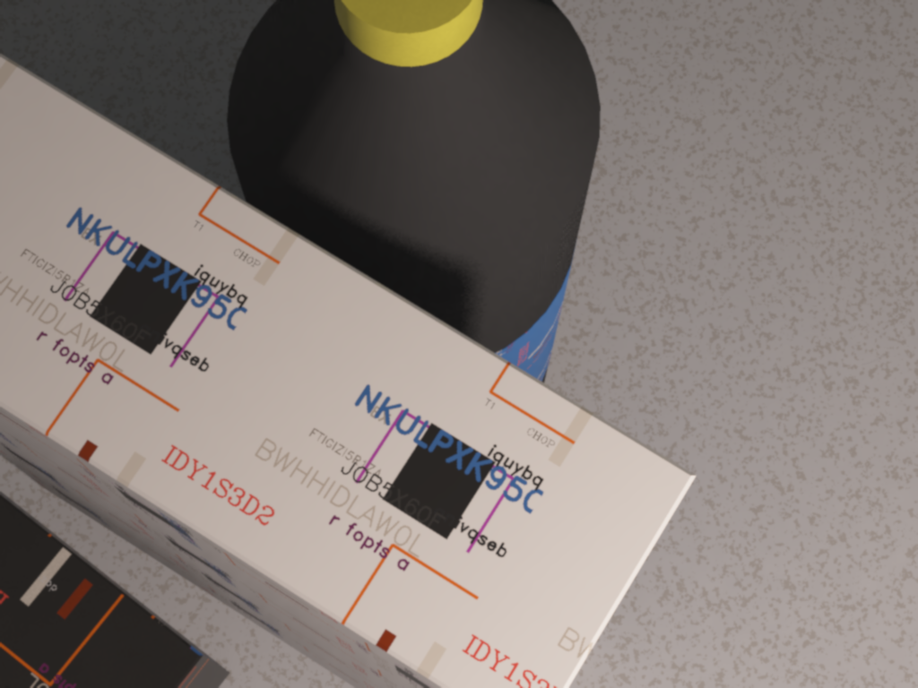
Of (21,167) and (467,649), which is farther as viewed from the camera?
(21,167)

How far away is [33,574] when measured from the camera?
1.836 feet

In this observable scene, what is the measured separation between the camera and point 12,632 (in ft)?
1.822

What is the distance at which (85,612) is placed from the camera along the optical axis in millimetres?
557

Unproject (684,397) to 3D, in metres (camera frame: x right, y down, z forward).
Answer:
(0.081, 0.019, 0.650)

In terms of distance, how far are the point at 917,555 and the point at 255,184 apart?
32.1 centimetres

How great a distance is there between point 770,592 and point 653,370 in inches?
3.48

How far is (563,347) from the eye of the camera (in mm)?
654

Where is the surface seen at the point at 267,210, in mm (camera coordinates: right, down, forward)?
(-44, -31, 418)

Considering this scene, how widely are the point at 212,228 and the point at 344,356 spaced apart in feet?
0.123

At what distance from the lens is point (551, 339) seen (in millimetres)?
562

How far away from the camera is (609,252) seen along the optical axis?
2.176 ft

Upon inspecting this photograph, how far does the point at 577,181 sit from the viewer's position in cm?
42.0

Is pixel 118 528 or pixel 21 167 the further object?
pixel 118 528

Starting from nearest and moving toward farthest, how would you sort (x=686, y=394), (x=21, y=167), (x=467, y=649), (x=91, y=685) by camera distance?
1. (x=467, y=649)
2. (x=21, y=167)
3. (x=91, y=685)
4. (x=686, y=394)

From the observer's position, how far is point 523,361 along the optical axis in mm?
528

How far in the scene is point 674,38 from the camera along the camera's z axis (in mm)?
685

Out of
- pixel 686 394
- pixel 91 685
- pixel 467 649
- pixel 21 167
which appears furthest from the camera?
pixel 686 394

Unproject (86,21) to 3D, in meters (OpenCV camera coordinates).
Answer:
(-0.140, -0.122, 0.685)

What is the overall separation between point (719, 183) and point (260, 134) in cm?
29.5

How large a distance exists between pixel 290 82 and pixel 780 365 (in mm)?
306

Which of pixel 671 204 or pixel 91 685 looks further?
pixel 671 204

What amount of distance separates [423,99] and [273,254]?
0.151ft
